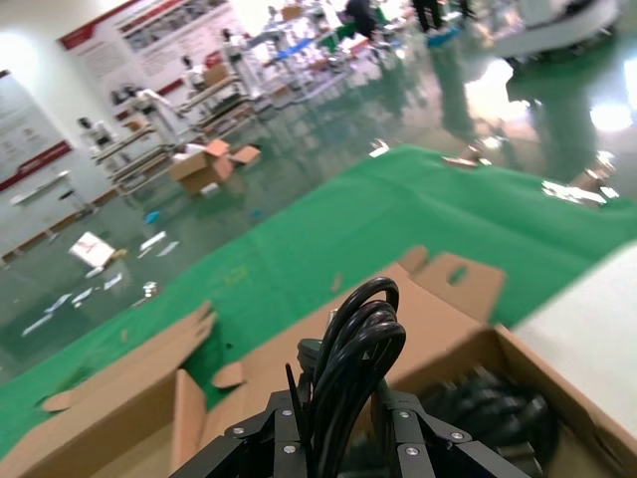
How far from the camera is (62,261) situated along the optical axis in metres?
5.005

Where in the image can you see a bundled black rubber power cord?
[351, 374]

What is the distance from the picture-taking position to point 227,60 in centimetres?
651.9

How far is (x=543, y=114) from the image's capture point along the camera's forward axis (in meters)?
2.422

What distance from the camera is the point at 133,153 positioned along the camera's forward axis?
656.1 centimetres

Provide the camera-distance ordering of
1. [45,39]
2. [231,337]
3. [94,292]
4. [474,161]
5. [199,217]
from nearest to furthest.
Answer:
[231,337], [474,161], [94,292], [199,217], [45,39]

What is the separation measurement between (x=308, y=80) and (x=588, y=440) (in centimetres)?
717.8

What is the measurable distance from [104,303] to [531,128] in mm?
3362

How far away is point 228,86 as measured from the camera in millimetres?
6596

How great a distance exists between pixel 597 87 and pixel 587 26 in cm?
48.9

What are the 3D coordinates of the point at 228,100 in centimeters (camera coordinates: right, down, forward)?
(-156.6, -240.4, 660.7)

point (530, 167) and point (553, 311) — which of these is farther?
point (530, 167)

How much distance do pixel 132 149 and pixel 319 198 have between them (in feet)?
22.002

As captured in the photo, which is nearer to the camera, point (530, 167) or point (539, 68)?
point (530, 167)

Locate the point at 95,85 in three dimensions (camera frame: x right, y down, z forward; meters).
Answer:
(-3.717, -2.578, 6.359)

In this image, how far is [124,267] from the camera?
365.0 centimetres

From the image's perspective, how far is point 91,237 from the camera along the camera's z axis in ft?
12.358

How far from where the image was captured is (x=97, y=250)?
12.440ft
